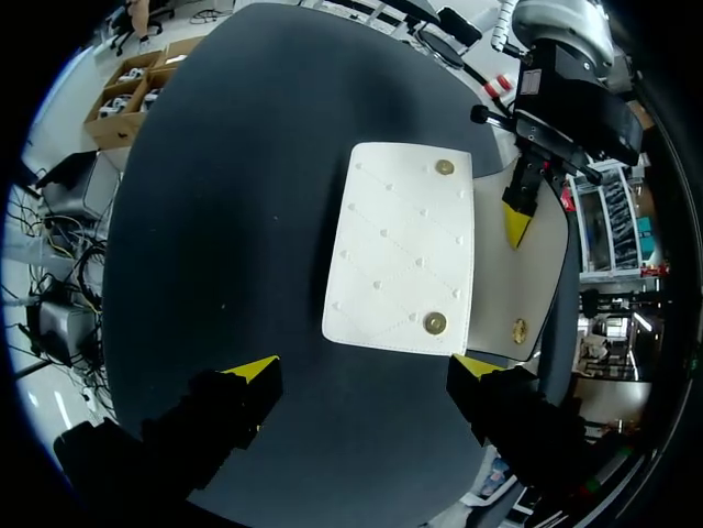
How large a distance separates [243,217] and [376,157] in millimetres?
147

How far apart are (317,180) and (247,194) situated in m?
0.08

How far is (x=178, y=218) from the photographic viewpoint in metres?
0.17

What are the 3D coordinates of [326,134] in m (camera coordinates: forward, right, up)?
(0.252, -0.048, 0.174)

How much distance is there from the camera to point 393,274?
0.19 m

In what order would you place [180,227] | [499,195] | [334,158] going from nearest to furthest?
[180,227] < [499,195] < [334,158]

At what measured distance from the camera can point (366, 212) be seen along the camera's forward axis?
208mm

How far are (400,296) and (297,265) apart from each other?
0.357 feet

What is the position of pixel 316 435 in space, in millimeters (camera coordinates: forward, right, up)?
(222, -56, -190)

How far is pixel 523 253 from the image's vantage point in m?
0.17

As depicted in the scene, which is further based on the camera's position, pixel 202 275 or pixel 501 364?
pixel 501 364

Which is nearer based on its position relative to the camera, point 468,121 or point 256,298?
point 256,298

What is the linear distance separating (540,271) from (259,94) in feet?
1.18

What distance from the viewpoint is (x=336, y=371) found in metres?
0.24

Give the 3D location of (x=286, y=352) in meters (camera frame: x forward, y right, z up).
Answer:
(0.216, -0.079, -0.080)

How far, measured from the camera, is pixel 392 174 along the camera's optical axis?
0.21 m

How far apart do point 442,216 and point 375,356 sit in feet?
0.58

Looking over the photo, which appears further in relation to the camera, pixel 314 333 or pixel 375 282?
pixel 314 333

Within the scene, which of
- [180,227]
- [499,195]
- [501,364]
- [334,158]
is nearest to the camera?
[180,227]

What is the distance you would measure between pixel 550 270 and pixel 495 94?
12.514 feet

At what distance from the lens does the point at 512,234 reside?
176 mm

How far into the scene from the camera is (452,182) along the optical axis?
0.20m

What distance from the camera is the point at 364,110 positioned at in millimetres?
283
